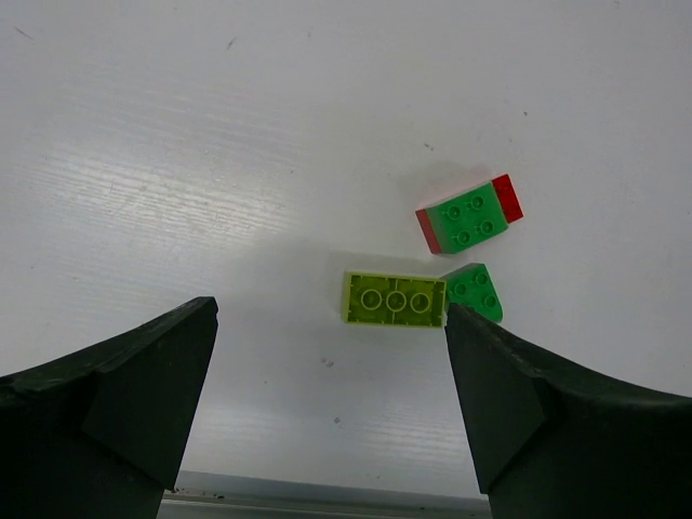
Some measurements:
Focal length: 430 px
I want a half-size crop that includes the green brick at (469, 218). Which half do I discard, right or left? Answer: left
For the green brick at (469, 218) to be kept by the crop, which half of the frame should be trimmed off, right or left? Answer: left
